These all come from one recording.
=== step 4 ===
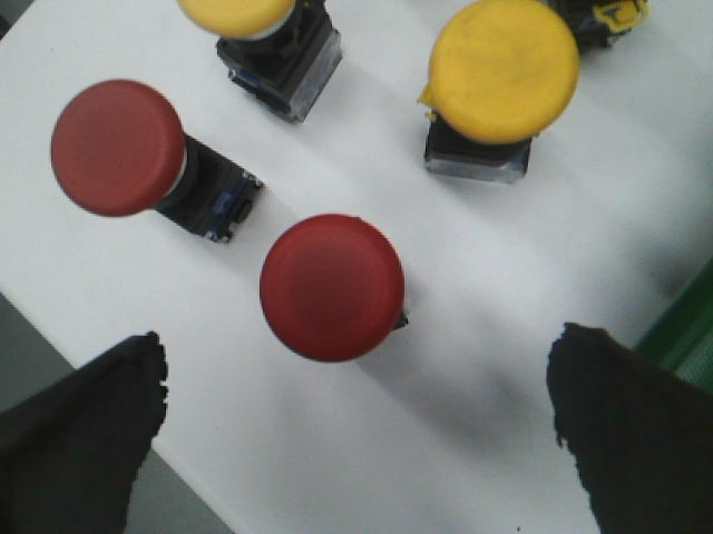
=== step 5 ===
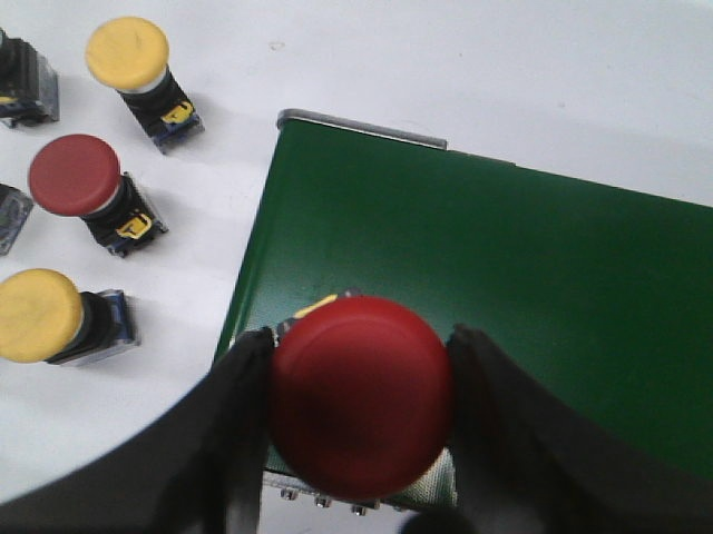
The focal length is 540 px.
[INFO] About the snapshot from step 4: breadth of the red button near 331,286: 4 cm
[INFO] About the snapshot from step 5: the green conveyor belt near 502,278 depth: 24 cm
